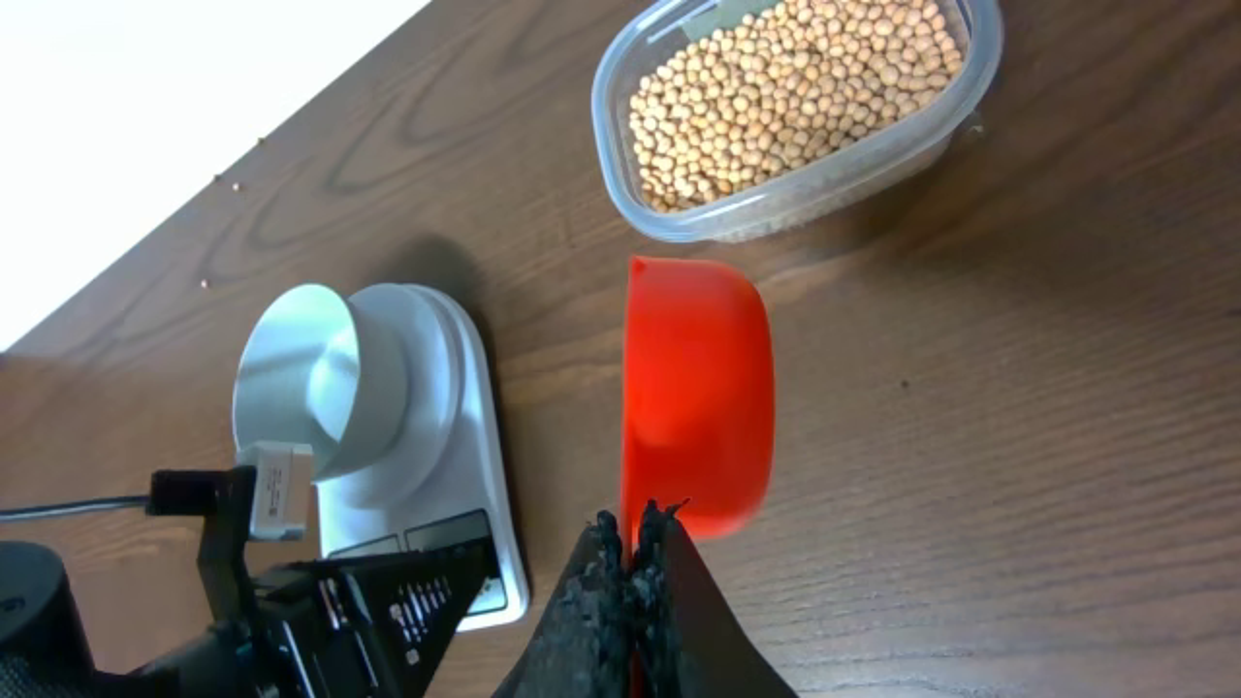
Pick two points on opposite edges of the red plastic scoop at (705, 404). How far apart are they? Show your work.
Physical span ≈ 2.8 cm
Edges: (625, 402), (774, 406)
Apparent span = sqrt((774 - 625)^2 + (406 - 402)^2) = 149 px
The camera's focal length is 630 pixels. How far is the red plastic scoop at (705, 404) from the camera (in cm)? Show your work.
Distance from the camera = focal length * physical span / apparent span = 630 * 2.8 / 149 = 11.8 cm
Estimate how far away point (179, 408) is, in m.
0.59
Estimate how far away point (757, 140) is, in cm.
27.1
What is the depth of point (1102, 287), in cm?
24.2
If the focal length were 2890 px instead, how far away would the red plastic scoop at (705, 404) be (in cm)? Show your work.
Distance from the camera = focal length * physical span / apparent span = 2890 * 2.8 / 149 = 54.3 cm
